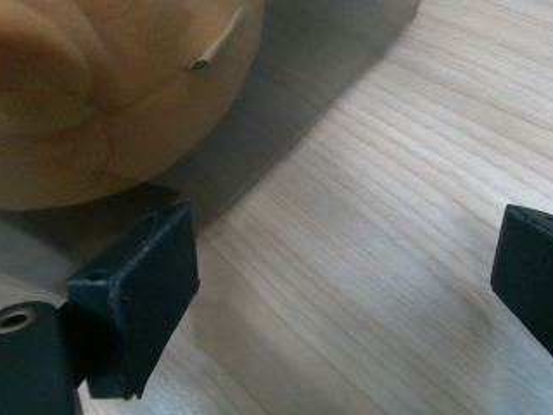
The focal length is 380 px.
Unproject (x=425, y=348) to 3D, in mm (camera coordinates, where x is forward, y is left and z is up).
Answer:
(99, -41, -38)

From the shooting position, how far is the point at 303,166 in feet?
0.440

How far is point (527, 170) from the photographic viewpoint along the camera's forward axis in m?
0.123

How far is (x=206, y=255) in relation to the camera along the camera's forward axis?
0.397 ft

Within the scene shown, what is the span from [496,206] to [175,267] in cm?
10.1

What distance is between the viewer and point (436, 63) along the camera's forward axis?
0.506 ft

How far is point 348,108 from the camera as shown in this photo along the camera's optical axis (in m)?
0.146

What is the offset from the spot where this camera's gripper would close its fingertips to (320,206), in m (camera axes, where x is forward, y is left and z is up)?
(0.014, 0.003, 0.007)

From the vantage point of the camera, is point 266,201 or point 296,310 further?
point 266,201

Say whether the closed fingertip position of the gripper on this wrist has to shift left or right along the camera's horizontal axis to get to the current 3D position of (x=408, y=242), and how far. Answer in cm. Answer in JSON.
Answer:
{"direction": "right", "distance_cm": 2.3}

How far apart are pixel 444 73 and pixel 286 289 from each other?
11.1cm

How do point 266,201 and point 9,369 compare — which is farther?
point 266,201

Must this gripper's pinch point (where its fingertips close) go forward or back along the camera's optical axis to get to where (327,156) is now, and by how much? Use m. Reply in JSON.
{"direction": "forward", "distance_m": 0.024}

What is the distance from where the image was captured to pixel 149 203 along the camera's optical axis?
10.5 centimetres

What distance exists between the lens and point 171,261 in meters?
0.080

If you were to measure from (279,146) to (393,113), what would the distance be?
0.153 ft

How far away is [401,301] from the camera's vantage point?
106 mm

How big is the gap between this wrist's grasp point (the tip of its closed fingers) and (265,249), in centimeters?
2.4

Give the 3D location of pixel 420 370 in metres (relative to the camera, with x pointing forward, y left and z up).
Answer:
(0.096, -0.038, -0.043)

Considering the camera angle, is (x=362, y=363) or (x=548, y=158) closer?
(x=362, y=363)

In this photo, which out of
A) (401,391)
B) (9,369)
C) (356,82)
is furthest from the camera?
(356,82)

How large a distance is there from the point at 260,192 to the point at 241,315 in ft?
0.138

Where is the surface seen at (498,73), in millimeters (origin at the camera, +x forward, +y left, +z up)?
(147, -92, 55)

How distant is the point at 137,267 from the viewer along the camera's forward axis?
0.220 ft

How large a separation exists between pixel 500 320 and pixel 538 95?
0.310 ft

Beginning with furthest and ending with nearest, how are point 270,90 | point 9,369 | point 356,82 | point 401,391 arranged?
point 356,82 > point 270,90 > point 401,391 > point 9,369

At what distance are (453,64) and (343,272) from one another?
105 mm
